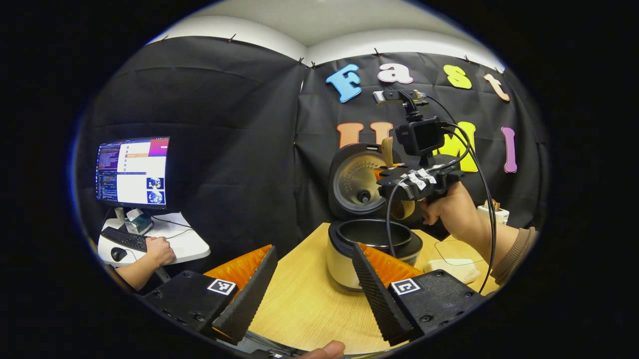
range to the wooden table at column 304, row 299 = 25.7 cm
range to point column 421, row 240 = 28.8 cm
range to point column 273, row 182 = 87.4 cm
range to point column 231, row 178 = 74.4 cm
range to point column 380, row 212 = 45.7 cm
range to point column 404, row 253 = 24.8 cm
